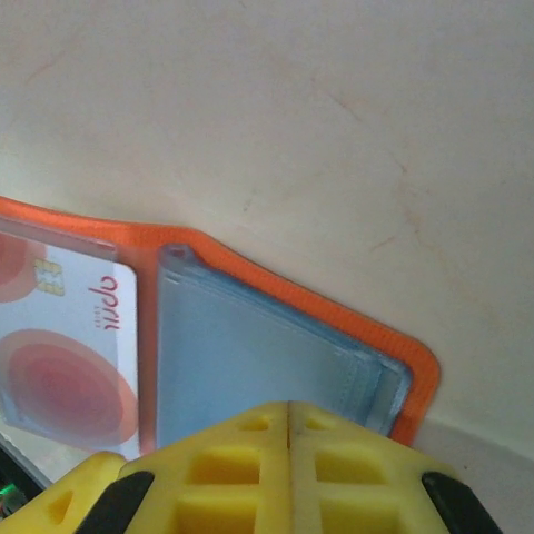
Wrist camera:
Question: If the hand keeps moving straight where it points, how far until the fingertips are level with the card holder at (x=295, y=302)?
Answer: 0.021 m

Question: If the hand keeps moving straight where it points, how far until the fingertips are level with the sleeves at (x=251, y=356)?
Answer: 0.023 m

